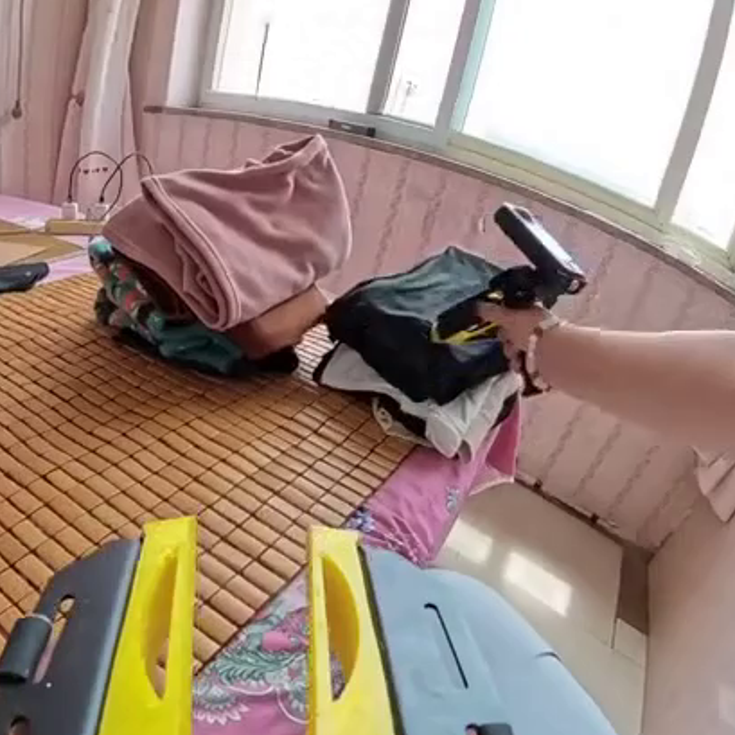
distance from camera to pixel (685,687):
1054 millimetres
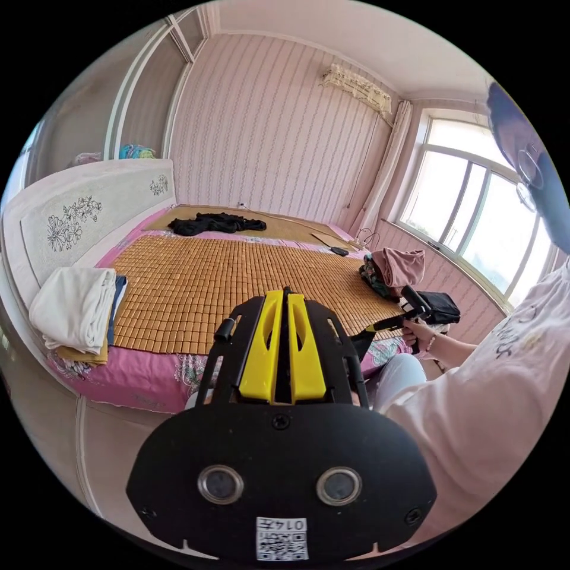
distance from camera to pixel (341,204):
2260 millimetres
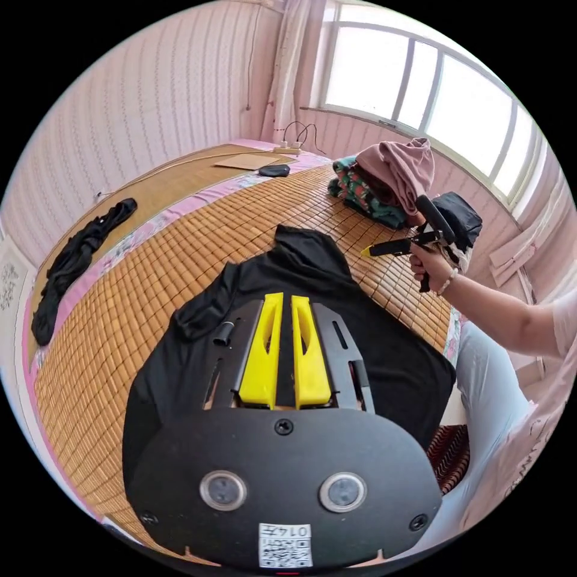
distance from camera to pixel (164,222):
483 millimetres
